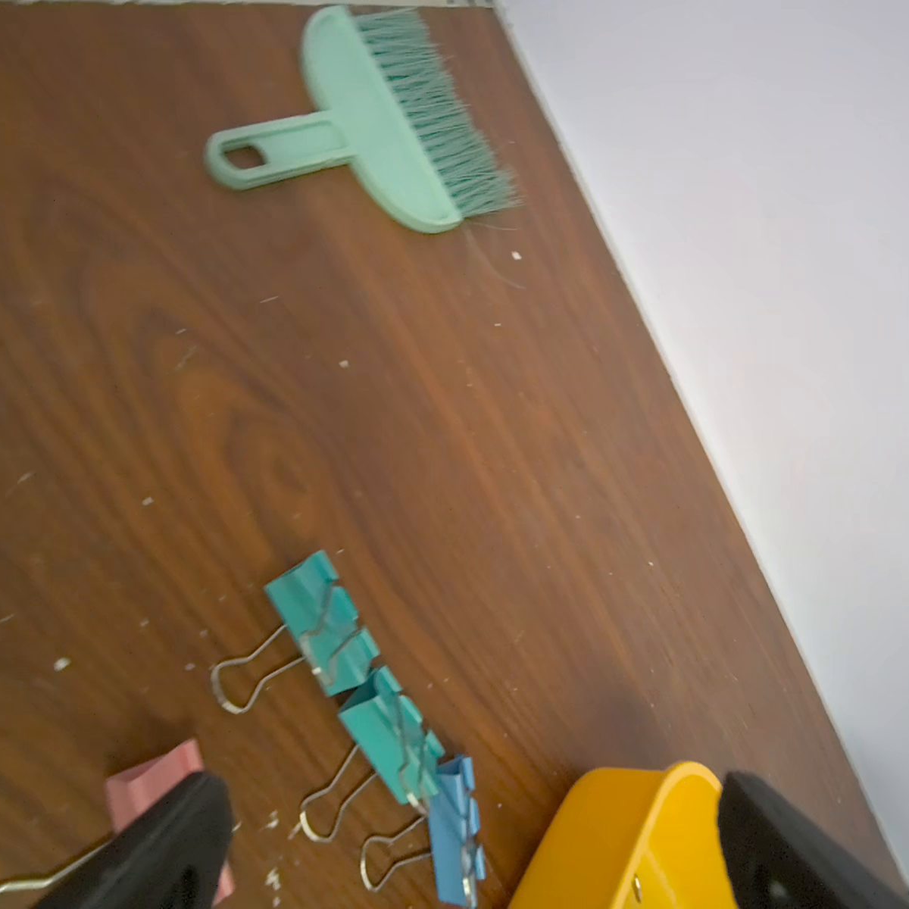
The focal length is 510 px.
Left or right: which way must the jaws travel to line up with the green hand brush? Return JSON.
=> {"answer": "left"}
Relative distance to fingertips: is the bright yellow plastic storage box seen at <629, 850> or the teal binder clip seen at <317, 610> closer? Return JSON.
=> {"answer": "teal binder clip"}
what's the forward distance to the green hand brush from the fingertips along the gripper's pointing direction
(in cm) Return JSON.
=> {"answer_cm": 30.8}
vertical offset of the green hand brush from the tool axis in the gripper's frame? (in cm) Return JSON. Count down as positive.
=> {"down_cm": -13.5}
